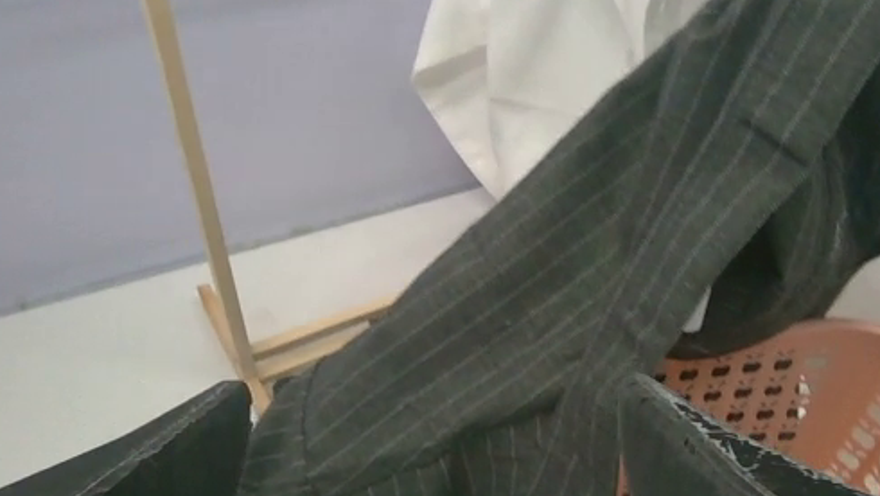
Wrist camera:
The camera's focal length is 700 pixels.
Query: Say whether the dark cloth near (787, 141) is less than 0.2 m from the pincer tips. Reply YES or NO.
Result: YES
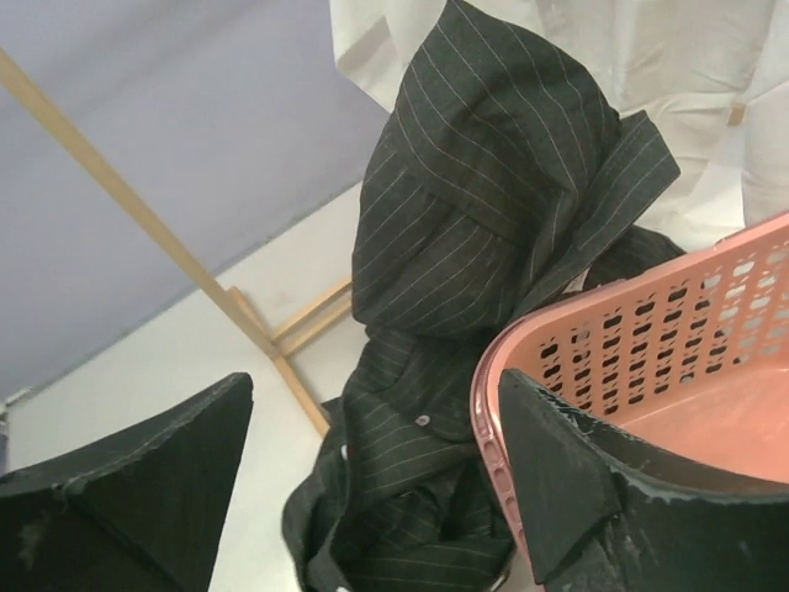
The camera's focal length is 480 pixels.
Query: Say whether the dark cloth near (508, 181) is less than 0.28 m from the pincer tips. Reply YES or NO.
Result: YES
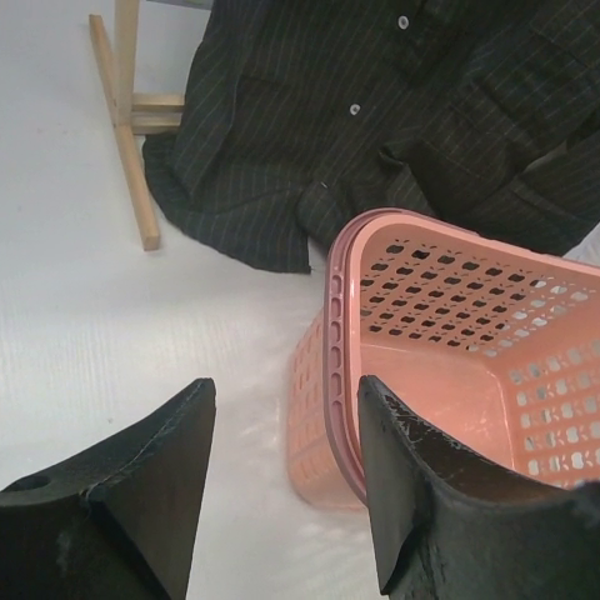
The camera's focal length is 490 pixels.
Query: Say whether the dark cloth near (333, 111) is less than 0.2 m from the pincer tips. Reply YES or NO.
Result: NO
